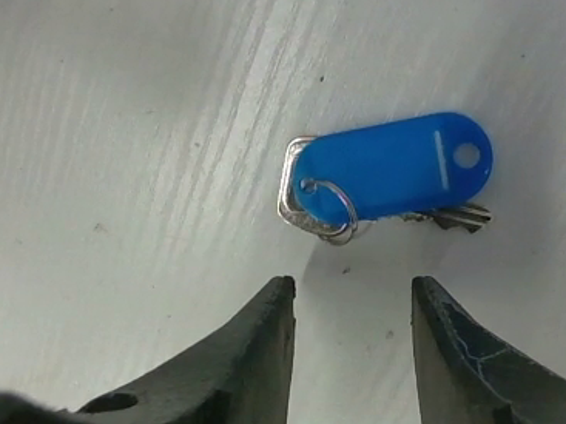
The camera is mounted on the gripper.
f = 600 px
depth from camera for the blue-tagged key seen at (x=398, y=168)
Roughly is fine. approximately 0.14 metres
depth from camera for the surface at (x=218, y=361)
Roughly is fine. approximately 0.09 metres
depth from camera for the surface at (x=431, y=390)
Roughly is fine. approximately 0.11 metres
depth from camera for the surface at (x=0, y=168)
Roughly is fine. approximately 0.17 metres
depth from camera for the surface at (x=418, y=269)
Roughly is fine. approximately 0.15 metres
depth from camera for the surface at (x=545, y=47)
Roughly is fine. approximately 0.13 metres
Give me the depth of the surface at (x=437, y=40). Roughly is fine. approximately 0.13 metres
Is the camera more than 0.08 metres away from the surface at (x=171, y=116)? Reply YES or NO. YES
